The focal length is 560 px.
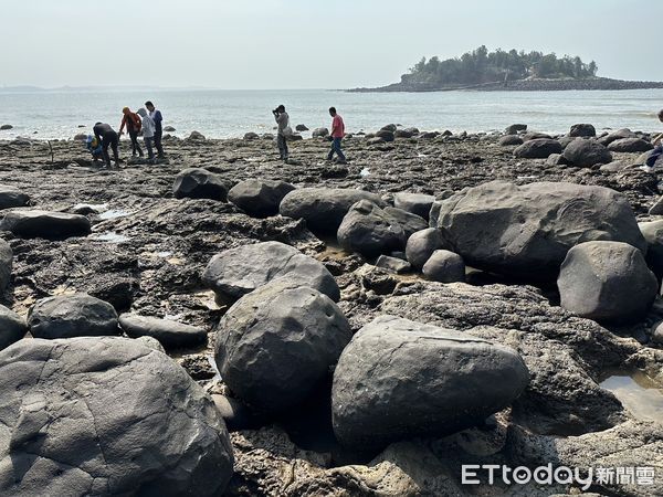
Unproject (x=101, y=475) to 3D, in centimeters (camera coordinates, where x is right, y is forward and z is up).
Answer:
(-110, 269, -109)

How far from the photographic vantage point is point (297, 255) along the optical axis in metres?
5.62

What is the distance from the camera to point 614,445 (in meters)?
3.28

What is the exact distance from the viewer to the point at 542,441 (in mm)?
3398

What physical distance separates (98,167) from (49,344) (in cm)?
1316

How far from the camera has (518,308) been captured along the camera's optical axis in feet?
15.9

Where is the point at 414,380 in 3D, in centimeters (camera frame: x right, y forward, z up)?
(47, 316, -74)

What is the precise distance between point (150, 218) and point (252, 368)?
5.68m

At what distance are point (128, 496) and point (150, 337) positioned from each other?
6.67ft

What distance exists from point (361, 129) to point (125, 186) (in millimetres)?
24408

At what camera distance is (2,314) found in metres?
4.50

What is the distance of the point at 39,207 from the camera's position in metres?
10.0

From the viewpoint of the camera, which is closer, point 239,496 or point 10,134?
point 239,496

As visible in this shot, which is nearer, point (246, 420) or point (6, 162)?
point (246, 420)

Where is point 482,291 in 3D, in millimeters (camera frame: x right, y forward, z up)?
(1383, 5156, -390)

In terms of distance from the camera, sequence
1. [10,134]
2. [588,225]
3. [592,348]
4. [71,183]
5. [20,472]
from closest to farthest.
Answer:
[20,472] < [592,348] < [588,225] < [71,183] < [10,134]

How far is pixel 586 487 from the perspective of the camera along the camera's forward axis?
308 cm

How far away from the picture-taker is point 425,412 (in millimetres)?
3148

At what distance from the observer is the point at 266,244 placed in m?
5.93

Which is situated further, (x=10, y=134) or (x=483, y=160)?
(x=10, y=134)

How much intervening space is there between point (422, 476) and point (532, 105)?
66.8 m

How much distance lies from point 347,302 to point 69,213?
550cm

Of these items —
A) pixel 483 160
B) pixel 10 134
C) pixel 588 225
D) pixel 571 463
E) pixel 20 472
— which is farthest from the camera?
pixel 10 134
